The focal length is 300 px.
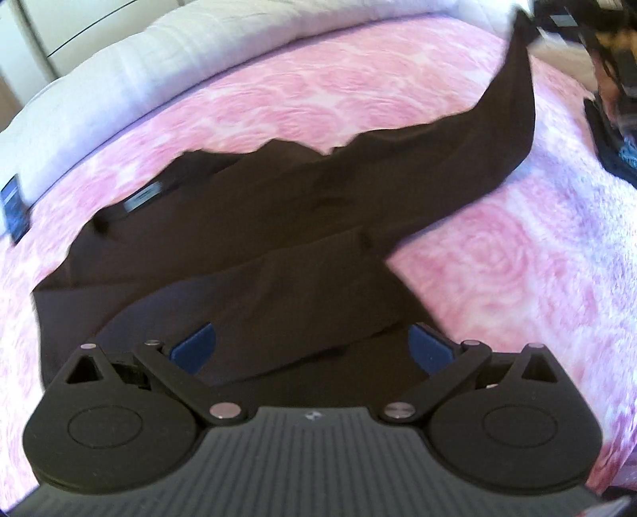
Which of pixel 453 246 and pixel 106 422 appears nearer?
pixel 106 422

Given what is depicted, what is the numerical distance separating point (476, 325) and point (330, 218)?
6.79 inches

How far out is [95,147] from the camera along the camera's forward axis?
48.1cm

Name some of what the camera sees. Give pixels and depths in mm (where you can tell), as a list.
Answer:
- white striped pillow roll (167, 59): 461 mm
- pink rose-patterned bedspread (497, 254): 254 mm
- sleeve (513, 111)
- dark brown long-sleeved shirt (247, 238): 292 mm

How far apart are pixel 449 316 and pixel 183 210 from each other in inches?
12.09

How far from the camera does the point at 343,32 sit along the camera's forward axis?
1.819 feet

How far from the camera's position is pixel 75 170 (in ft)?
1.57

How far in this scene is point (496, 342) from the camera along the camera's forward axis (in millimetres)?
215

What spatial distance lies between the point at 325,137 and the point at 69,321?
41.9 centimetres

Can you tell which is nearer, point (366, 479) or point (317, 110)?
point (366, 479)

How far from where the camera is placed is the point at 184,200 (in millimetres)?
331

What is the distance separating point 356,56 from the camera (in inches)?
18.90

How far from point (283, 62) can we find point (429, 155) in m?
0.40

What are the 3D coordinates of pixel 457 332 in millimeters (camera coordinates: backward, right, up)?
(-225, 115, -59)

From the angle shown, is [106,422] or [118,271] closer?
[106,422]

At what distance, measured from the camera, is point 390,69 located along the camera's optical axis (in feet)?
1.45

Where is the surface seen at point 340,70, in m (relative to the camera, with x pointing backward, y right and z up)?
(-0.456, 0.039, 0.347)

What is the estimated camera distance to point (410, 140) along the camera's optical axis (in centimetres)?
32.1
